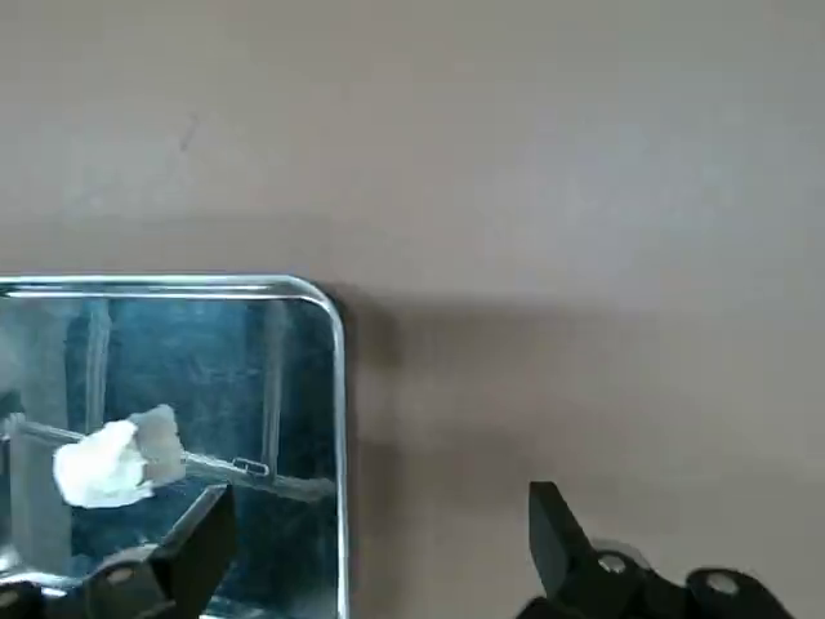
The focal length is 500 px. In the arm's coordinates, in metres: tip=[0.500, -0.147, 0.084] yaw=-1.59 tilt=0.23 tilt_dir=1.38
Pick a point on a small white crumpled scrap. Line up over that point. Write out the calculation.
Small white crumpled scrap: at (119, 459)
Going straight down, the gripper lands at: (434, 417)
Offset right in the picture ≈ -0.165 m
Offset up in the picture ≈ -0.030 m
Picture right, in the arm's axes = (cos(yaw), sin(yaw)) = (cos(-1.59), sin(-1.59)) = (-0.019, -1.000)
Picture up, in the arm's axes = (-sin(yaw), cos(yaw)) = (1.000, -0.019)
Move = offset right × picture right + offset up × picture up = -0.165 × (-0.019, -1.000) + (-0.030) × (1.000, -0.019) = (-0.027, 0.166) m
New position = tip + move = (0.500, -0.147) + (-0.027, 0.166) = (0.473, 0.019) m
Length of the move = √((-0.027)² + 0.166²) = 0.168 m
Lined up to begin with (within 0.02 m)? 0.168 ≥ 0.02, so no
